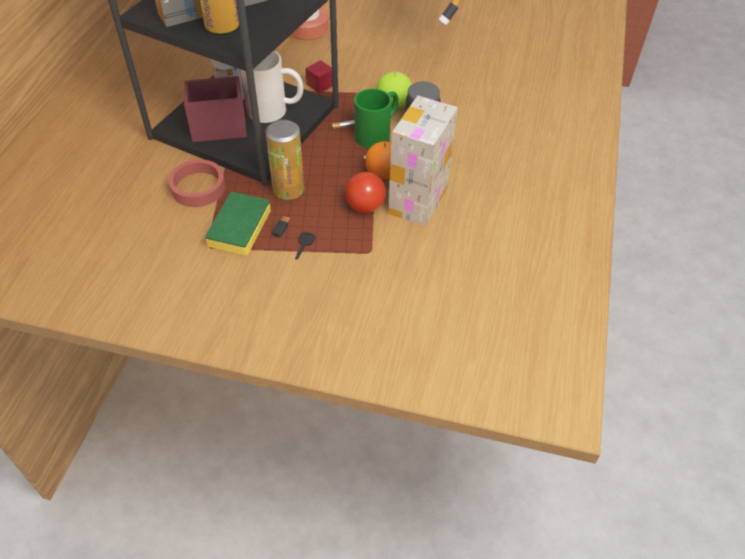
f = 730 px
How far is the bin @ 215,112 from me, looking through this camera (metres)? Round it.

1.3

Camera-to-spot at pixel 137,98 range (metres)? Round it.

1.3

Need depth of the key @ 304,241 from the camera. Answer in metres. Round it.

1.2

